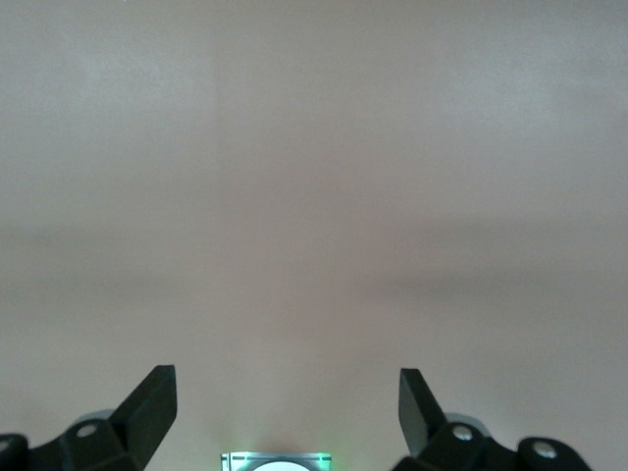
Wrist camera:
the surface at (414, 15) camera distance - 0.487 metres
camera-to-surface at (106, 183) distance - 0.536 metres
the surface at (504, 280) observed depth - 0.585 metres
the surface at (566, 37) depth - 0.497 metres
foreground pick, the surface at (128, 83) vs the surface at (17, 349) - the surface at (128, 83)
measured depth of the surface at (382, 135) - 0.527 metres
